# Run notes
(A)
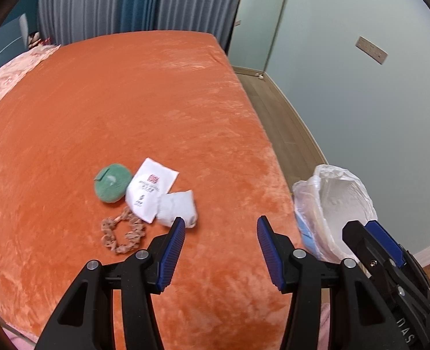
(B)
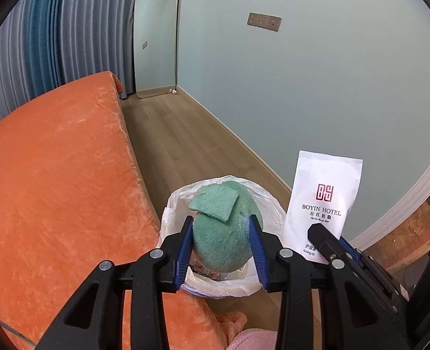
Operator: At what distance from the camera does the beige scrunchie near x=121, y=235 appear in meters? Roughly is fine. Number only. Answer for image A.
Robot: 0.24
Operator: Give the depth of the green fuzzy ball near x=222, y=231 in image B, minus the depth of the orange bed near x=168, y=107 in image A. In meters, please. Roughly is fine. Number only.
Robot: -0.33
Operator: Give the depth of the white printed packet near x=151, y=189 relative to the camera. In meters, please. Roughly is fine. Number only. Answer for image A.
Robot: 0.29
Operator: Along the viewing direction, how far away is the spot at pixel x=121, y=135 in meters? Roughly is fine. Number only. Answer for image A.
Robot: 0.36
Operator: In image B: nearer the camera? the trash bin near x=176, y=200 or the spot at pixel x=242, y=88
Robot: trash bin near x=176, y=200
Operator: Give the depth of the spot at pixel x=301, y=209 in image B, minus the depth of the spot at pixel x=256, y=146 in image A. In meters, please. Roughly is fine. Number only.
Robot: -0.26
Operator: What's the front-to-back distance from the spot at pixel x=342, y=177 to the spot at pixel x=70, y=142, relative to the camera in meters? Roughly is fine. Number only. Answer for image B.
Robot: 0.34
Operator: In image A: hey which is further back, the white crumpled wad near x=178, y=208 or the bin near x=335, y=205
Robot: bin
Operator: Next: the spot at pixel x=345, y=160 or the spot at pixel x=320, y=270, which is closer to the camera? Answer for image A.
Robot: spot at pixel x=320, y=270
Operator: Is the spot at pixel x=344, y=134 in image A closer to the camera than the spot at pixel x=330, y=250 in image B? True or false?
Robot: false
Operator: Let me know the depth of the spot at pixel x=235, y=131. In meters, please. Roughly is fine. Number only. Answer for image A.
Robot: 0.42
